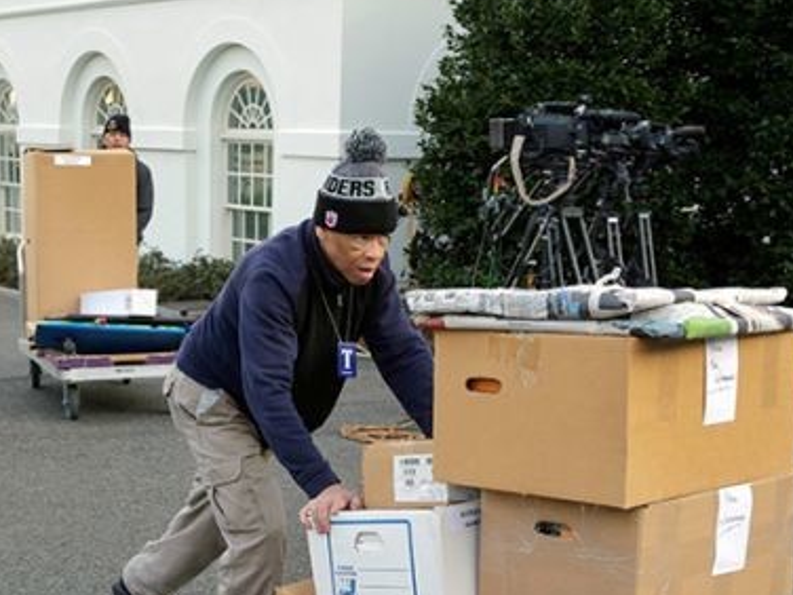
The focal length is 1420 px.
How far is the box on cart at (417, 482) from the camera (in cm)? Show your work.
Endpoints: (362, 498), (477, 494)
True size ≈ 33.6 cm
Apparent size = √((477 - 362)² + (498 - 494)²) = 115 px
Distance from the camera = focal length · true size / apparent size = 1420 · 33.6 / 115 = 414.9 cm
